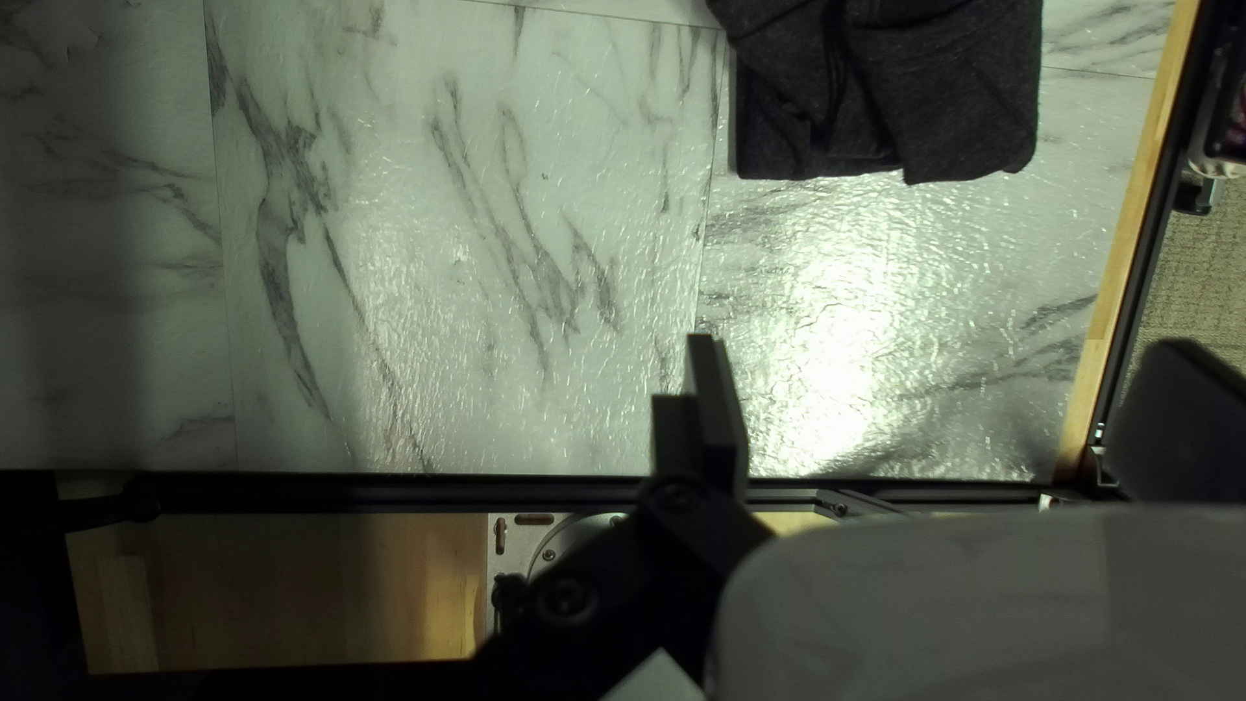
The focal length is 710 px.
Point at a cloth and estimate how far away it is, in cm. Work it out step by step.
Location: (889, 84)
Edge pixels: (735, 92), (1037, 92)
Span in pixels = 1037 - 735 = 302 px
Real span: about 17.9 cm
Depth = focal length * real span / span in pixels = 710 * 17.9 / 302 = 42.1 cm
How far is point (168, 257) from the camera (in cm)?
43.8
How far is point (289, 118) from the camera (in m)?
0.425
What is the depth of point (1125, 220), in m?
0.526
